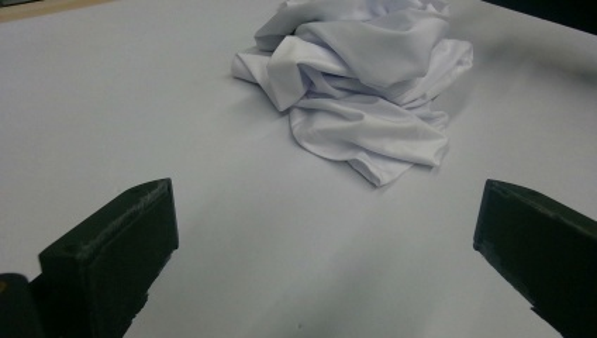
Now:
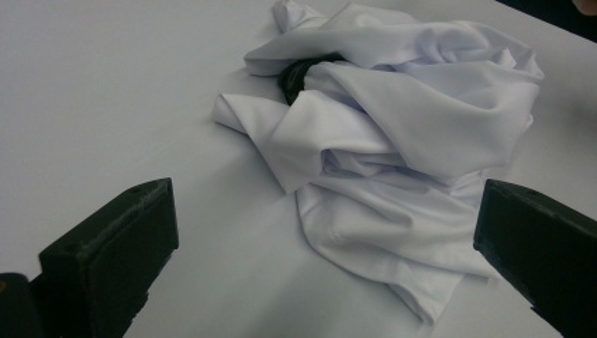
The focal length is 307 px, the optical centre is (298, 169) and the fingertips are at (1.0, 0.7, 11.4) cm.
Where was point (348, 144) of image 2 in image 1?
[316, 61]
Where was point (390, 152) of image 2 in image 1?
[351, 76]
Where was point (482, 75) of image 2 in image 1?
[406, 16]
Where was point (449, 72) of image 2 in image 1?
[387, 18]
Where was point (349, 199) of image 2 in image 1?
[324, 111]
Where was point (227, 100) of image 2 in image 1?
[241, 57]
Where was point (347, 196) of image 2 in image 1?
[322, 110]
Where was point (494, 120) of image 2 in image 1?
[410, 38]
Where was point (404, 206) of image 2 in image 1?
[360, 109]
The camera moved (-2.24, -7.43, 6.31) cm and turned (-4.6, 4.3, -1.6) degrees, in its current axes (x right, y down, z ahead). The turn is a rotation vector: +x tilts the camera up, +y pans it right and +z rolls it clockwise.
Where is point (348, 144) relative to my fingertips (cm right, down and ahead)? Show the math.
Same point in image 1: (316, 61)
Lens distortion: small
Corrected for the turn = (316, 61) rotated by (4.6, -4.3, 1.6) degrees = (297, 33)
Disparity in y = 33 - 144 = -111 px
Pixels from centre = 33 - 169 = -136 px
Depth = (focal length * move down - pixels from centre * move ahead) / disparity = (307 * (-7.43) - (-136) * 6.31) / (-111) = (-2281.01 - (-858.16)) / (-111) = -1422.85 / (-111) = 12.8 cm
Right of the camera = (x - centre x) * depth / focal length = (348 - 298) * 12.8 / 307 = 2.1 cm
Down from the camera = (y - centre y) * depth / focal length = (144 - 169) * 12.8 / 307 = -1.0 cm
Offset = (right, down, depth) - fingertips = (2.1, -1.0, 12.8) - (1.0, 0.7, 11.4) = (1.1, -1.7, 1.4) cm
Between the fingers? no
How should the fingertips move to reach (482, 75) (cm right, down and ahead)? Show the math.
Same point in image 1: (406, 16)
Lens distortion: small
Corrected for the turn = (406, 16) rotated by (4.6, -4.3, 1.6) degrees = (389, -9)
Disparity in x = 389 - 482 = -93 px
Pixels from centre = 389 - 298 = 91 px
Depth = (focal length * move right - pixels from centre * move ahead) / disparity = (307 * (-2.24) - 91 * 6.31) / (-93) = (-687.68 - 574.21) / (-93) = -1261.89 / (-93) = 13.6 cm
Right of the camera = (x - centre x) * depth / focal length = (482 - 298) * 13.6 / 307 = 8.2 cm
Down from the camera = (y - centre y) * depth / focal length = (75 - 169) * 13.6 / 307 = -4.2 cm
Offset = (right, down, depth) - fingertips = (8.2, -4.2, 13.6) - (1.0, 0.7, 11.4) = (7.2, -4.9, 2.2) cm
Between the fingers? no
